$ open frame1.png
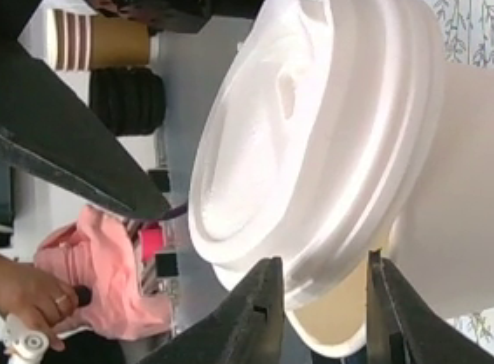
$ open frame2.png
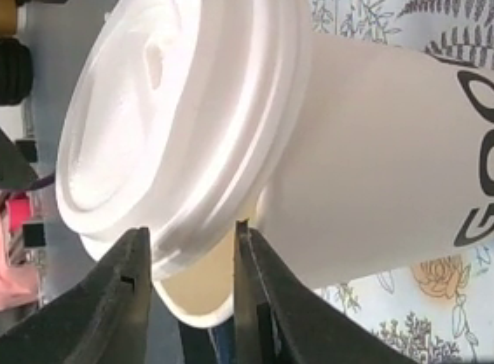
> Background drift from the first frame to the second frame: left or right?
Left
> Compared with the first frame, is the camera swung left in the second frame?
No
